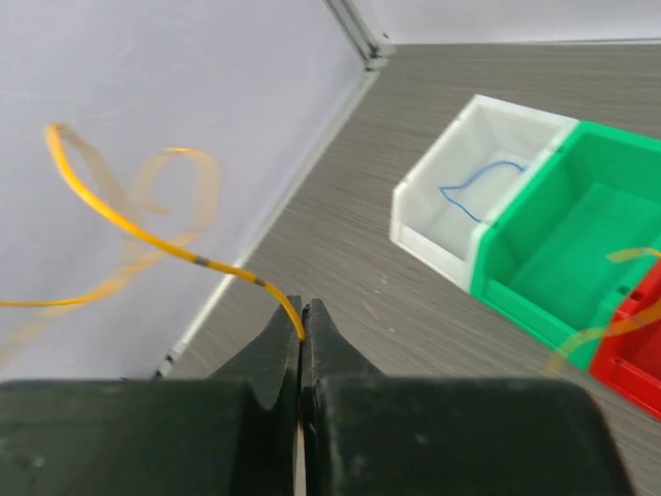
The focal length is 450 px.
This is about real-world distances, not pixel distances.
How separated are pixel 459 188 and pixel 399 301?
15.3cm

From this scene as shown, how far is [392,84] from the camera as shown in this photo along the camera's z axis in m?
0.721

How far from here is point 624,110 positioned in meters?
0.482

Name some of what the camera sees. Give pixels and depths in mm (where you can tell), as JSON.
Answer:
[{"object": "blue cable", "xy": [485, 168]}, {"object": "white bin", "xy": [430, 222], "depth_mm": 538}]

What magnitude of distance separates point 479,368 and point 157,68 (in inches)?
22.07

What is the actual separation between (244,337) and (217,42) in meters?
0.433

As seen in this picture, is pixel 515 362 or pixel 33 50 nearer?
pixel 515 362

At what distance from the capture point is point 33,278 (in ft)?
1.947

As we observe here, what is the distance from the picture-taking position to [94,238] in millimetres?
630

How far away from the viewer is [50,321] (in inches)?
24.71

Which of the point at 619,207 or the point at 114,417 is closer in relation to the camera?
the point at 114,417

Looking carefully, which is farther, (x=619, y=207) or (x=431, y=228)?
(x=431, y=228)

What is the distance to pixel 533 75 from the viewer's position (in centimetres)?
57.3

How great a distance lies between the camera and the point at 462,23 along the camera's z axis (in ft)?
2.162

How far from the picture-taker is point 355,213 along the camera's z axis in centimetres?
62.5

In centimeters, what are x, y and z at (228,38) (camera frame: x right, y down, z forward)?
(-15.3, -31.4, 66.6)

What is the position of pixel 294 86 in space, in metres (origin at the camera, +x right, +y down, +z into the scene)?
(-0.062, -0.278, 0.768)

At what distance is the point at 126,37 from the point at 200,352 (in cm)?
44.8
